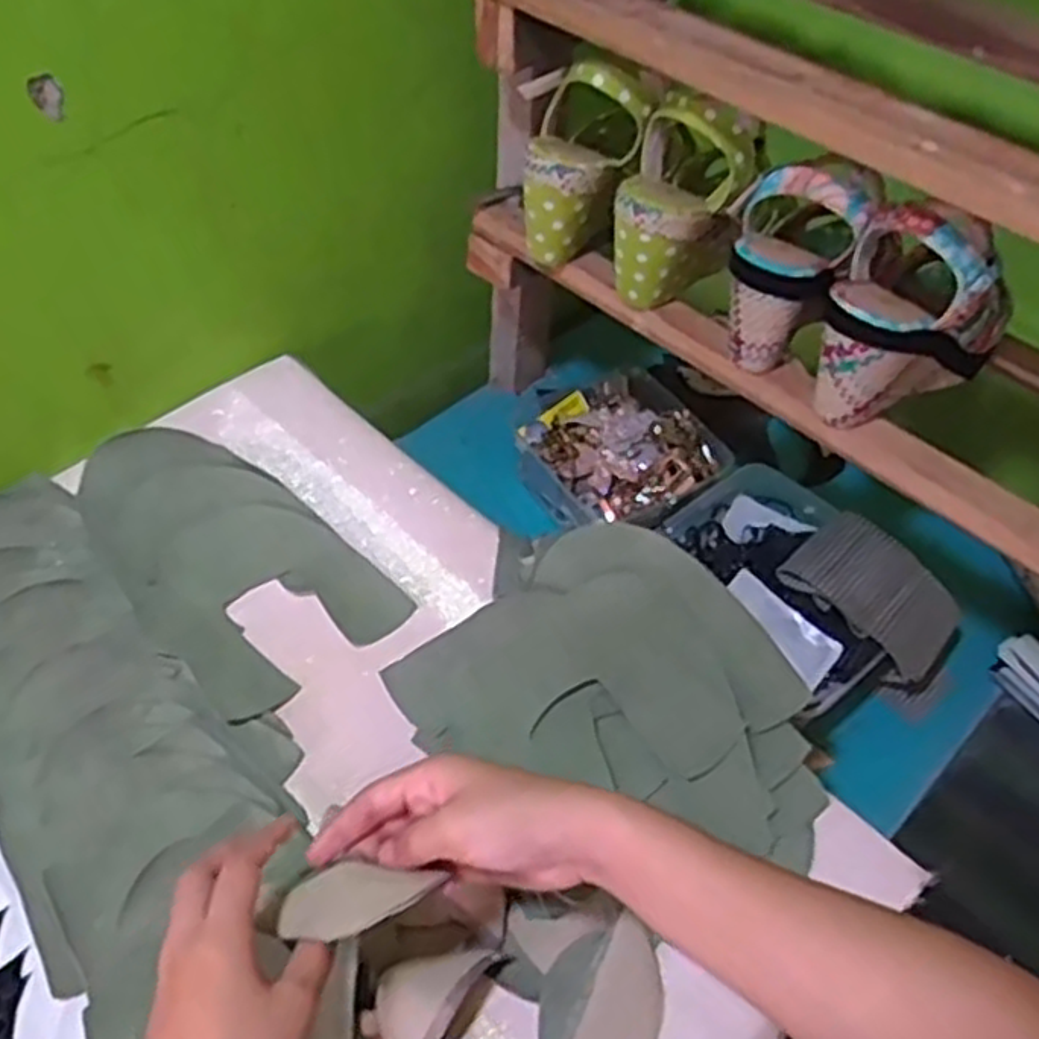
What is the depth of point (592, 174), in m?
0.67
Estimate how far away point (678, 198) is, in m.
0.64
